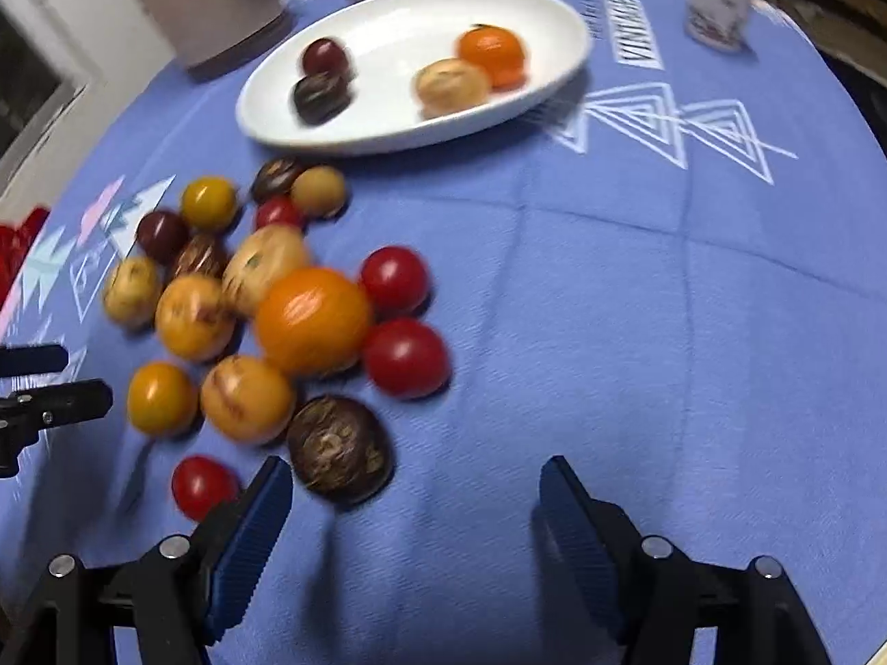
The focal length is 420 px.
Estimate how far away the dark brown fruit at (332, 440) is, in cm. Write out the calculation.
True size ≈ 4.3 cm
Opposite edges: (307, 402), (370, 497)
Size in pixels = √((370 - 307)² + (497 - 402)²) = 114 px
Depth = focal length · true size / size in pixels = 420 · 4.3 / 114 = 15.8 cm
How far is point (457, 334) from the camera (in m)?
0.176
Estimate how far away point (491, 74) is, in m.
0.210
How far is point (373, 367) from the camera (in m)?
0.157
